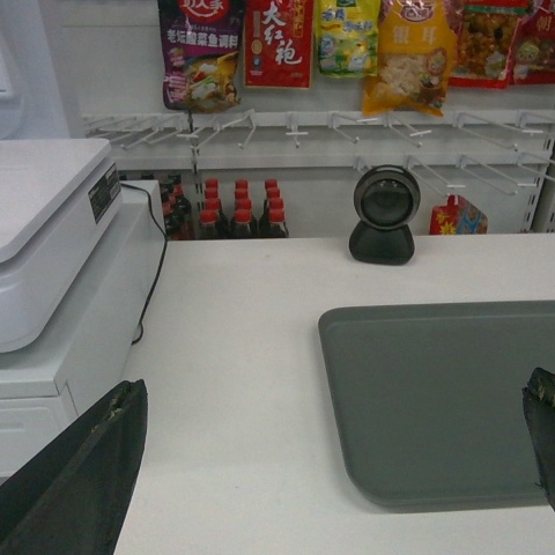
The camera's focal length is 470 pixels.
Seen from the wrist camera, the white register at (2, 244) is offset from the fingertips by 18 centimetres to the left.
The forward offset of the white register at (2, 244) from the gripper's fingertips along the gripper's pointing direction is 18 centimetres.
